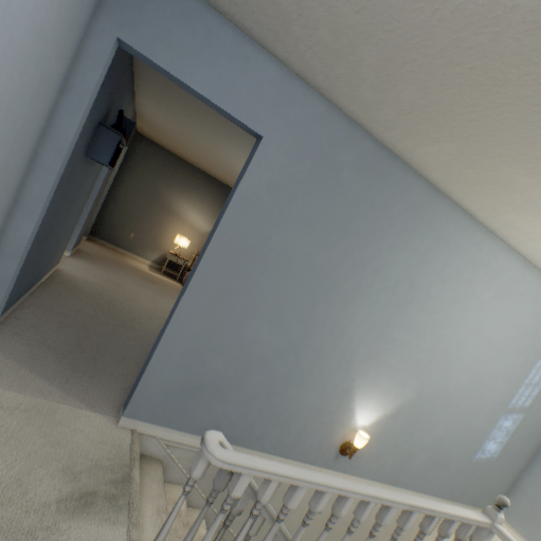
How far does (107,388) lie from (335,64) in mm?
2621

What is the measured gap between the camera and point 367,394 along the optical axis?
2.89 m

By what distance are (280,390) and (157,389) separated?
920mm

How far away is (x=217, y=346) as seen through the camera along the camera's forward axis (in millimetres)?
2299

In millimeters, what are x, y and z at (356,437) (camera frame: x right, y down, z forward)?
(718, 1428, 2859)

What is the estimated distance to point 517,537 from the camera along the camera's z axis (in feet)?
12.4

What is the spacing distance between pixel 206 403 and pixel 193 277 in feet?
3.11

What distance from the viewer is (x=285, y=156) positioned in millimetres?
2179

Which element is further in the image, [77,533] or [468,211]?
[468,211]

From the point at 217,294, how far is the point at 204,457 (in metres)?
1.18

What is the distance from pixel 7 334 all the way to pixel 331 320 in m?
2.52

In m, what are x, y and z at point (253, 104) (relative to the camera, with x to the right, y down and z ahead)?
(-0.11, -0.97, 2.04)

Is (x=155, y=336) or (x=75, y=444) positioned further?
(x=155, y=336)

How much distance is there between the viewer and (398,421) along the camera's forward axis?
3.10m

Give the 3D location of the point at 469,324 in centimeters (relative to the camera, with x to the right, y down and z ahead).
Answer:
(175, 49, 312)

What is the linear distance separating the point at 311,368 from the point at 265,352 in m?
0.44

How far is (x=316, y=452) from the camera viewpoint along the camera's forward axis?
112 inches

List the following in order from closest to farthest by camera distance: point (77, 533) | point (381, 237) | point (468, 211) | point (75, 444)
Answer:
point (77, 533) < point (75, 444) < point (381, 237) < point (468, 211)

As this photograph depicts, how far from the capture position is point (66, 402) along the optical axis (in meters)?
2.11

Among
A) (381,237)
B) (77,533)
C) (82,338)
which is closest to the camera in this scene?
(77,533)

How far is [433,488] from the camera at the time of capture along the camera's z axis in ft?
11.5

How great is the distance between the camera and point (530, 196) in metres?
2.13

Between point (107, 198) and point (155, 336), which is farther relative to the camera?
point (107, 198)
